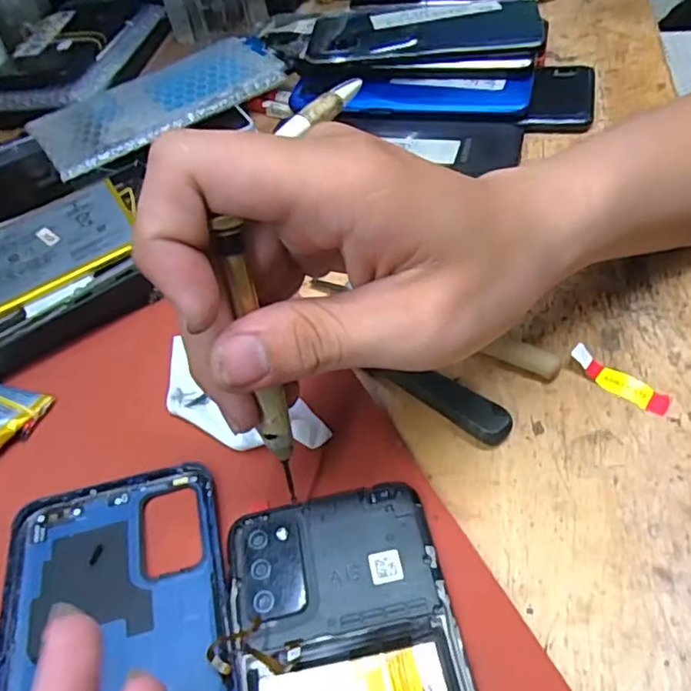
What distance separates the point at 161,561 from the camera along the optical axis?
21.9 cm

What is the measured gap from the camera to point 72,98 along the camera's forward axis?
45.3cm

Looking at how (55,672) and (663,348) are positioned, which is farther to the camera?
(663,348)

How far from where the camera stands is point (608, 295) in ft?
0.936

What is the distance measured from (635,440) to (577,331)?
59 millimetres

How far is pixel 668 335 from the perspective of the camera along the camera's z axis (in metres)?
0.267

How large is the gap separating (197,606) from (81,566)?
0.158ft

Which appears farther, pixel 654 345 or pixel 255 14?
pixel 255 14

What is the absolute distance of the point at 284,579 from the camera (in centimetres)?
20.4

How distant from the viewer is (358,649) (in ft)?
0.619

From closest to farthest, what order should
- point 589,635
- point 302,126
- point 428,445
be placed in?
point 589,635 → point 428,445 → point 302,126

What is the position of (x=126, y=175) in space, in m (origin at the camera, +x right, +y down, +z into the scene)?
(-0.128, -0.099, 0.351)

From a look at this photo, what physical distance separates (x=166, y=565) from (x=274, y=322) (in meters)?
0.108

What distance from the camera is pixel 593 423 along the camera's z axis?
244mm

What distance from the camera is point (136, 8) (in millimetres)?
533

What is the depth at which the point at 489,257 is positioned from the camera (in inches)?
6.86

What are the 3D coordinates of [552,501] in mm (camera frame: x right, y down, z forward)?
(78, 59, 225)

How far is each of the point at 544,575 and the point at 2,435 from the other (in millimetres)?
227

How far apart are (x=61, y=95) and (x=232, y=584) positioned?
405mm

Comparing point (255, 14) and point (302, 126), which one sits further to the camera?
point (255, 14)

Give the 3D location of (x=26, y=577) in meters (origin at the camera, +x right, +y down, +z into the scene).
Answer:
(-0.114, 0.083, 0.214)

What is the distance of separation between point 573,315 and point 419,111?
186 millimetres

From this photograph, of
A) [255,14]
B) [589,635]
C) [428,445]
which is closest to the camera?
[589,635]
